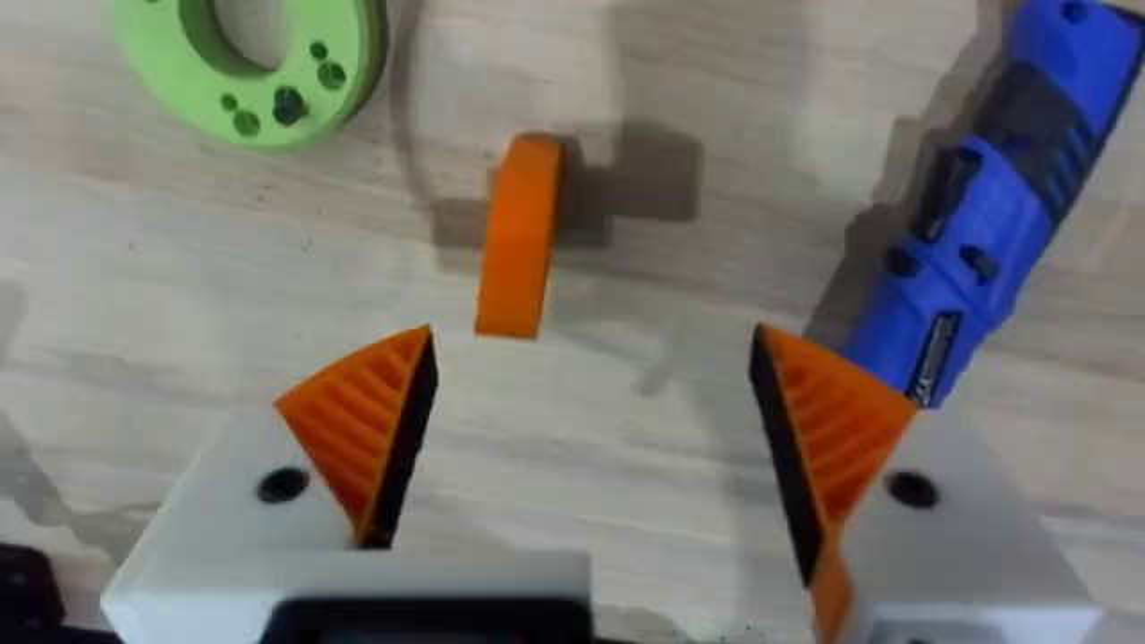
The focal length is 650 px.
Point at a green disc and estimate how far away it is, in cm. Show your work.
Pixel: (256, 106)
Edges: (138, 74), (380, 74)
Size in pixels = 380 - 138 = 242 px
Actual size ≈ 8.3 cm
Depth = focal length · actual size / size in pixels = 650 · 8.3 / 242 = 22.3 cm
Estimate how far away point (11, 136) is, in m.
0.263
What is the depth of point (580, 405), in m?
0.322
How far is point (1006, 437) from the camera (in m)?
0.325
